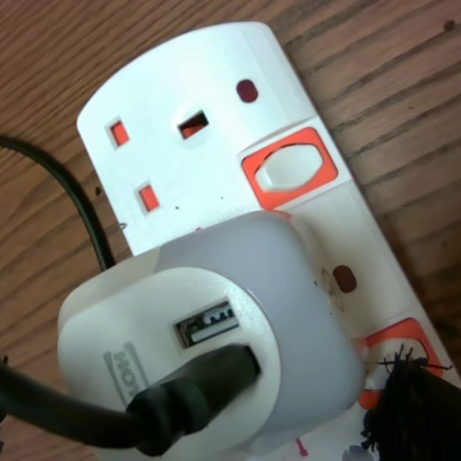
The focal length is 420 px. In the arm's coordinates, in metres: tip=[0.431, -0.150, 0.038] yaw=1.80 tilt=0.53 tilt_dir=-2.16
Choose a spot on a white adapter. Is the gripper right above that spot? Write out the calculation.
White adapter: at (214, 325)
Where the gripper would land: (251, 326)
Offset right in the picture ≈ 0.008 m (measured parallel to the ground, though from here the point appears left of the landing spot)
Offset up in the picture ≈ 0.017 m
Picture right, in the arm's axes = (cos(yaw), sin(yaw)) = (cos(1.80), sin(1.80)) = (-0.227, 0.974)
Picture up, in the arm's axes = (-sin(yaw), cos(yaw)) = (-0.974, -0.227)
Move = offset right × picture right + offset up × picture up = 0.008 × (-0.227, 0.974) + 0.017 × (-0.974, -0.227) = (-0.018, 0.004) m
New position = tip + move = (0.431, -0.150) + (-0.018, 0.004) = (0.413, -0.146) m
Distance to move = √((-0.018)² + 0.004²) = 0.018 m
Lined up (within 0.02 m)? 0.018 < 0.02, so yes
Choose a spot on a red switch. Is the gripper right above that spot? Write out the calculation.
Red switch: at (391, 348)
Where the gripper would land: (251, 326)
Offset right in the picture ≈ 0.041 m
Offset up in the picture ≈ 0.006 m (measured parallel to the ground, though from here the point appears below the landing spot)
Picture right, in the arm's axes = (cos(yaw), sin(yaw)) = (cos(1.80), sin(1.80)) = (-0.227, 0.974)
Picture up, in the arm's axes = (-sin(yaw), cos(yaw)) = (-0.974, -0.227)
Move = offset right × picture right + offset up × picture up = 0.041 × (-0.227, 0.974) + 0.006 × (-0.974, -0.227) = (-0.015, 0.039) m
New position = tip + move = (0.431, -0.150) + (-0.015, 0.039) = (0.416, -0.111) m
Distance to move = √((-0.015)² + 0.039²) = 0.042 m
Lined up (within 0.02 m)? 0.042 ≥ 0.02, so no
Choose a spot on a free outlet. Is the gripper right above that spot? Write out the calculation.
Free outlet: at (174, 146)
Where the gripper would land: (251, 326)
Offset right in the picture ≈ -0.016 m
Offset up in the picture ≈ 0.057 m
Picture right, in the arm's axes = (cos(yaw), sin(yaw)) = (cos(1.80), sin(1.80)) = (-0.227, 0.974)
Picture up, in the arm's axes = (-sin(yaw), cos(yaw)) = (-0.974, -0.227)
Move = offset right × picture right + offset up × picture up = -0.016 × (-0.227, 0.974) + 0.057 × (-0.974, -0.227) = (-0.052, -0.029) m
New position = tip + move = (0.431, -0.150) + (-0.052, -0.029) = (0.379, -0.179) m
Distance to move = √((-0.052)² + (-0.029)²) = 0.060 m
Lined up (within 0.02 m)? 0.060 ≥ 0.02, so no
